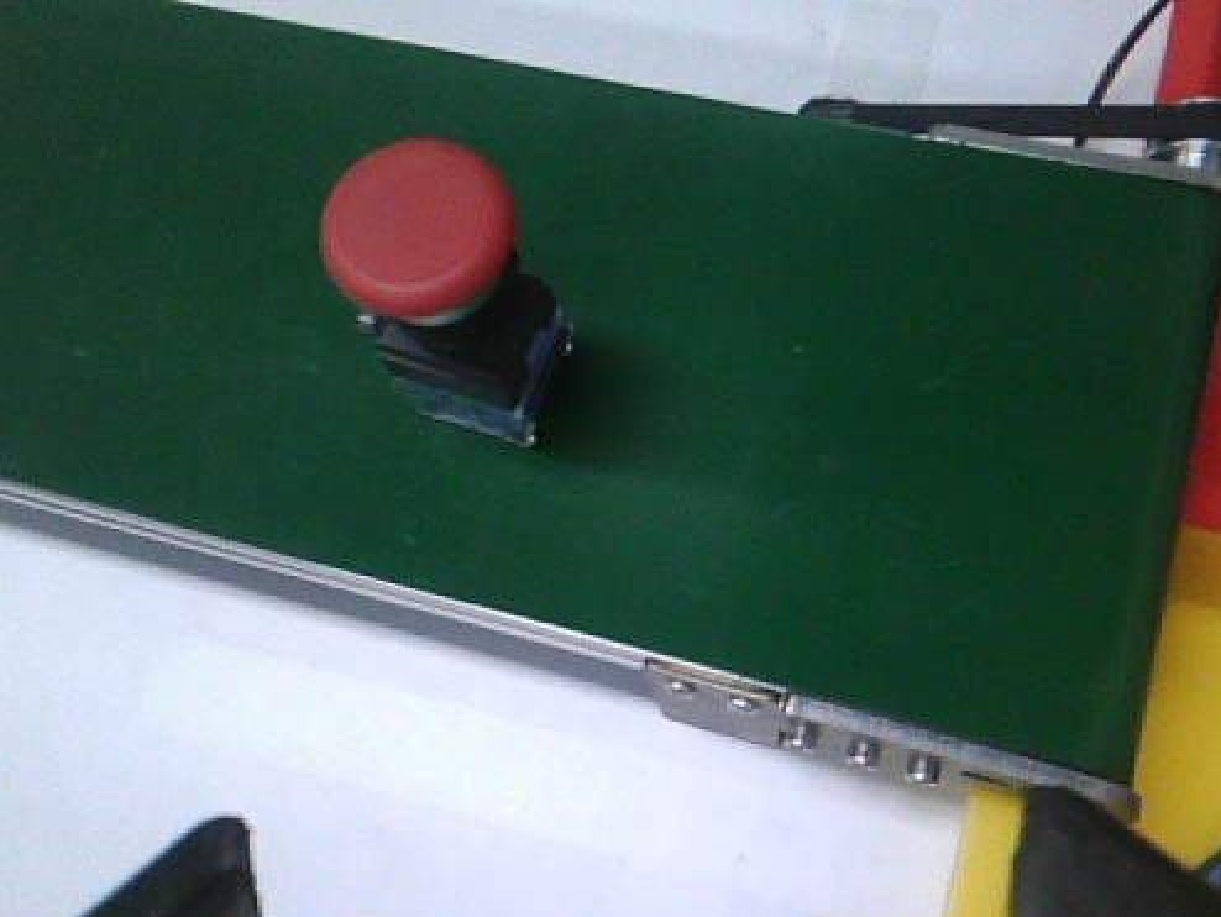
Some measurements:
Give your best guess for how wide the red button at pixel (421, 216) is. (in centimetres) About 3.6 centimetres.
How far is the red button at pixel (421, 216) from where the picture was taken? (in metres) About 0.228 metres.
